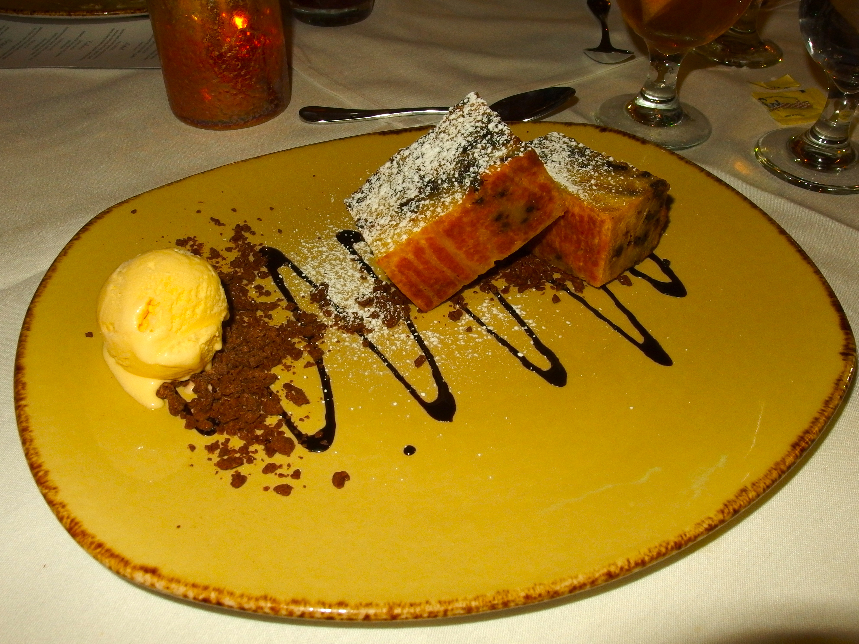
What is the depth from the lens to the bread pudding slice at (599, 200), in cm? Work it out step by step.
Edges: (597, 150), (597, 286)
True span across the view ≈ 6.7 cm
Apparent span = 286 - 150 = 136 px
Focal length ≈ 690 px
Distance = focal length × true span / apparent span = 690 × 6.7 / 136 = 34.0 cm
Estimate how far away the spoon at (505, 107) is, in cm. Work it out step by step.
Edges: (301, 119), (570, 97)
True span across the view ≈ 16.1 cm
Apparent span = √((570 - 301)² + (119 - 97)²) = 270 px
Distance = focal length × true span / apparent span = 690 × 16.1 / 270 = 41.1 cm
